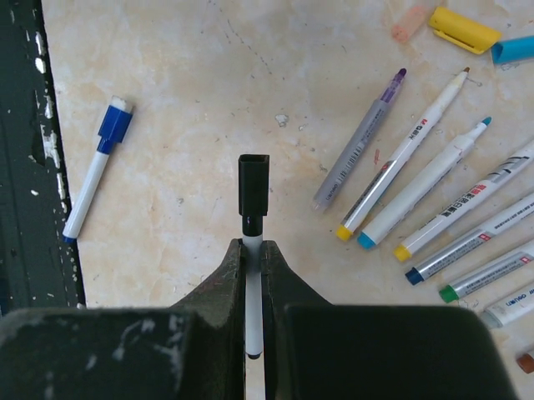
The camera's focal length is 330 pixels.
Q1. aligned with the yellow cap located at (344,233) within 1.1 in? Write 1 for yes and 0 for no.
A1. 0

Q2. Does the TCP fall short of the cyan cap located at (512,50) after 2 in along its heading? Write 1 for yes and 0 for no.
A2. 1

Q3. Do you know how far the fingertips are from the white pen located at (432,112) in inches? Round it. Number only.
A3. 6

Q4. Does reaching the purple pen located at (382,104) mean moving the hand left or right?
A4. right

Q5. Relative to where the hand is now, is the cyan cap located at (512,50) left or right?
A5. right

